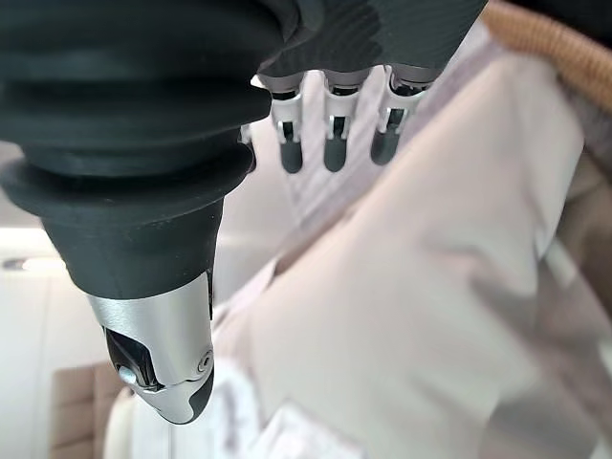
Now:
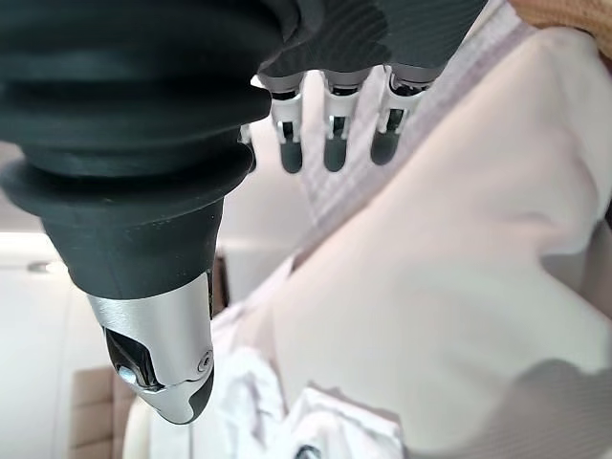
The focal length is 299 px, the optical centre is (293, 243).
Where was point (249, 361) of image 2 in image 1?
[227, 370]
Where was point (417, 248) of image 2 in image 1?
[384, 271]
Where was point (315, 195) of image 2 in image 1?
[298, 196]
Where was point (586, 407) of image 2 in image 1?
[530, 427]
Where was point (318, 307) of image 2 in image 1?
[293, 322]
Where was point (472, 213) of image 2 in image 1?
[435, 240]
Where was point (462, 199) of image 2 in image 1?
[426, 225]
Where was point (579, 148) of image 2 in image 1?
[536, 177]
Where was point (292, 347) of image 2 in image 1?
[268, 359]
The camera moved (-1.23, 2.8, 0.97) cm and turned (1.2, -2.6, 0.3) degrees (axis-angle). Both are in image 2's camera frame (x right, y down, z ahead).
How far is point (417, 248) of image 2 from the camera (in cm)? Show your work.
In image 1: (384, 271)
Lens distortion: small
Without the rotation = (384, 271) rotated by (-1.2, 2.6, -0.3) degrees = (399, 277)
Disparity in y = 277 - 248 = 29 px
Pixels from centre = 277 - 243 = 34 px
Depth = (focal length · move down - pixels from centre · move ahead) / disparity = (299 · 2.8 - 34 · 0.97) / 29 = (837.2 - 32.98) / 29 = 804.22 / 29 = 27.7 cm
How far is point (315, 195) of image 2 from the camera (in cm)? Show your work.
In image 1: (298, 196)
Lens distortion: small
Without the rotation = (298, 196) rotated by (-1.2, 2.6, -0.3) degrees = (311, 202)
Disparity in y = 202 - 195 = 7 px, too small to triangulate
Depth ≈ 111.9 cm
